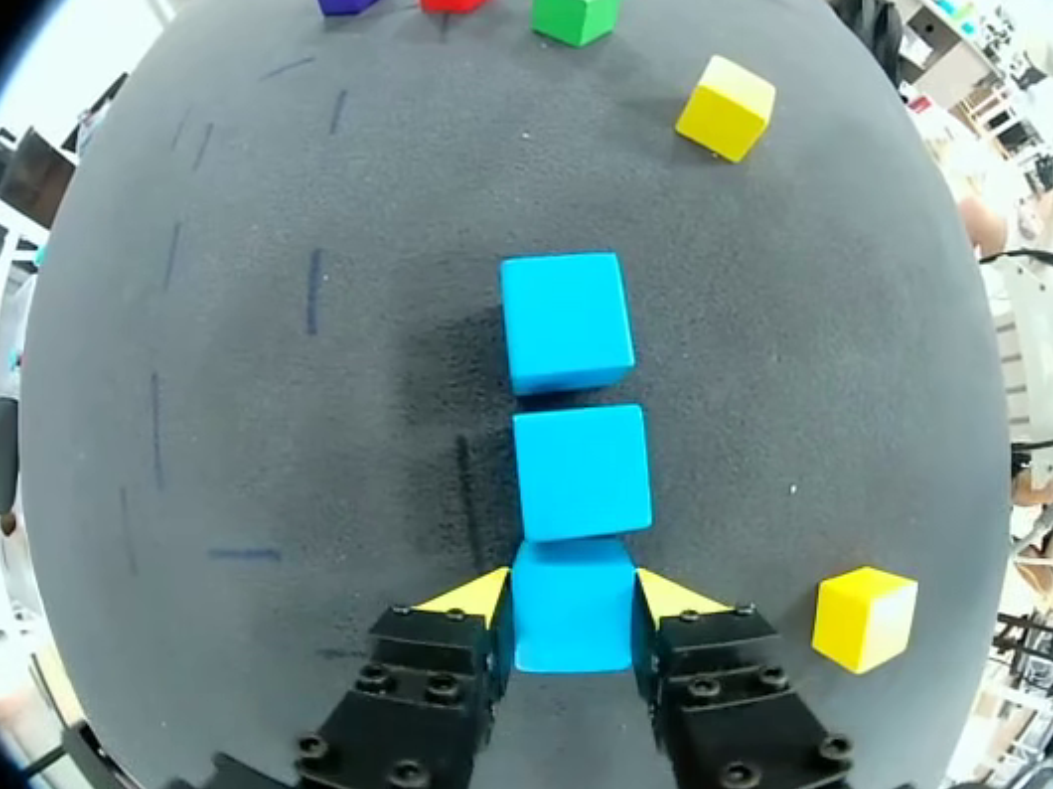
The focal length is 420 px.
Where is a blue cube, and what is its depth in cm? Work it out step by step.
Position in the image: (567, 328)
Opposite edges: (505, 328), (627, 314)
Span in the image = sqrt((627 - 505)**2 + (328 - 314)**2) = 123 px
Physical span ~ 2.9 cm
Distance from the camera = focal length * physical span / span in the image = 420 * 2.9 / 123 = 9.9 cm
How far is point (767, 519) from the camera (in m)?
0.13
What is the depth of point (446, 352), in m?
0.12
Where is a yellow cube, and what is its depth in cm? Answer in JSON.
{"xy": [726, 114], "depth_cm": 12.0}
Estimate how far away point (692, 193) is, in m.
0.14
